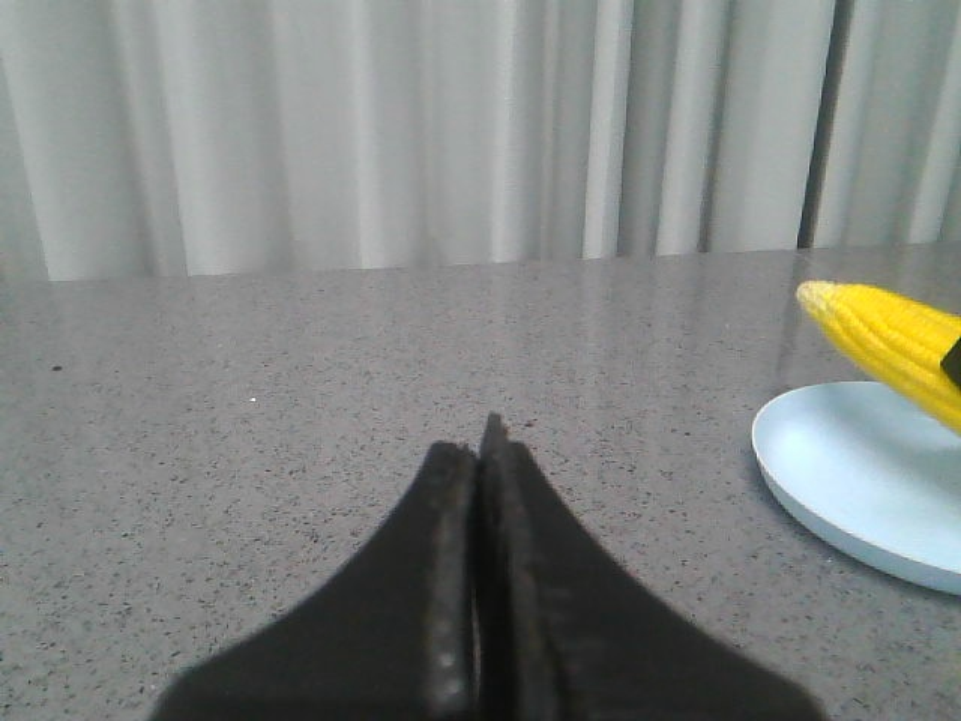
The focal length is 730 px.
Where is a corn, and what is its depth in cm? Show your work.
Position in the image: (895, 337)
Opposite edges: (869, 374), (918, 302)
Span in pixels = √((918 − 869)² + (374 − 302)²) = 87 px
Actual span ≈ 4.9 cm
Distance = focal length × actual span ÷ span in pixels = 730 × 4.9 ÷ 87 = 41.1 cm
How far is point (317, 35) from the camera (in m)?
0.69
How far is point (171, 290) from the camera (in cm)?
71.1
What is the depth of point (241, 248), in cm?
75.1
